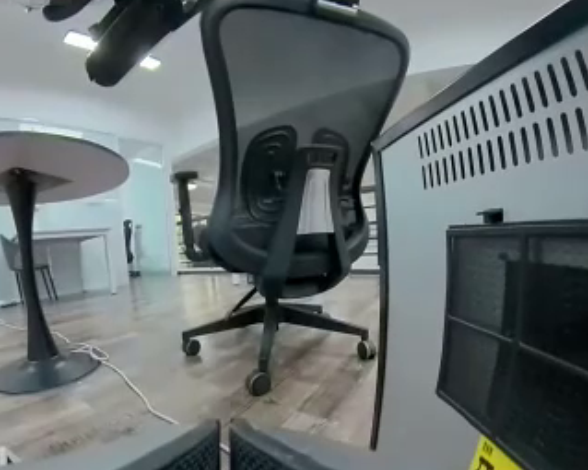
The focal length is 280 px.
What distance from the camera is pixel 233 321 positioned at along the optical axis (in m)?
0.919

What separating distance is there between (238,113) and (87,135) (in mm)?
3967

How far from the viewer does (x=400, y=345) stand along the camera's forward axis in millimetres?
261

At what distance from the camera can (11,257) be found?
191.8 centimetres

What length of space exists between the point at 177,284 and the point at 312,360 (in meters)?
2.554

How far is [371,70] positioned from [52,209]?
148.33 inches

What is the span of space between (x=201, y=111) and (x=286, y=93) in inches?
166.00

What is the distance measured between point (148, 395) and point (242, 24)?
0.904m

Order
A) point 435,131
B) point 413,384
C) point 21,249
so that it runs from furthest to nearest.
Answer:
point 21,249
point 413,384
point 435,131

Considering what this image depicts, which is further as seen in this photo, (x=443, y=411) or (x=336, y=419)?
(x=336, y=419)

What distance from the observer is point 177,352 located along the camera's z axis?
90.6 cm

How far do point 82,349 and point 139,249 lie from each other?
378.6 cm

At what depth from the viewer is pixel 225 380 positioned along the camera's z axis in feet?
2.292

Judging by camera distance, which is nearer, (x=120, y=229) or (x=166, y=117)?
(x=120, y=229)

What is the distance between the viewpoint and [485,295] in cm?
16.4

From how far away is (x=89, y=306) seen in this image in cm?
183.6

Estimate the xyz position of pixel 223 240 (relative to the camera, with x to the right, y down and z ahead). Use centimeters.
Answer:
(-16.8, 1.1, 66.1)

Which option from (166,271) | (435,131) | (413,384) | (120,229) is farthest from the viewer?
(166,271)

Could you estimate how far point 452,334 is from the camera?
0.191 metres

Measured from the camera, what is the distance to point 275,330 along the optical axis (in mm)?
828

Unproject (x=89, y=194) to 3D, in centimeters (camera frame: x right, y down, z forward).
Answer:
(-86.8, -21.0, 100.8)

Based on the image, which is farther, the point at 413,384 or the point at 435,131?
the point at 413,384

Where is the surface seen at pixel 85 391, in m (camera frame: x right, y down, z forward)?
(-0.579, 0.435, 0.561)
